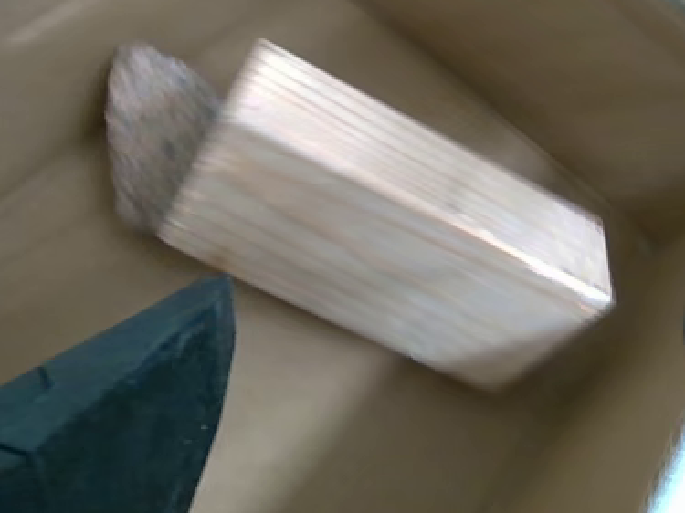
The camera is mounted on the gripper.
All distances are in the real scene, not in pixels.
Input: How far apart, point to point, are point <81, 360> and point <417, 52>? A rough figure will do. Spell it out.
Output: ten inches
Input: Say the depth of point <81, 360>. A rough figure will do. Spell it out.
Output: three inches
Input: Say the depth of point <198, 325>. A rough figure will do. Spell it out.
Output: four inches
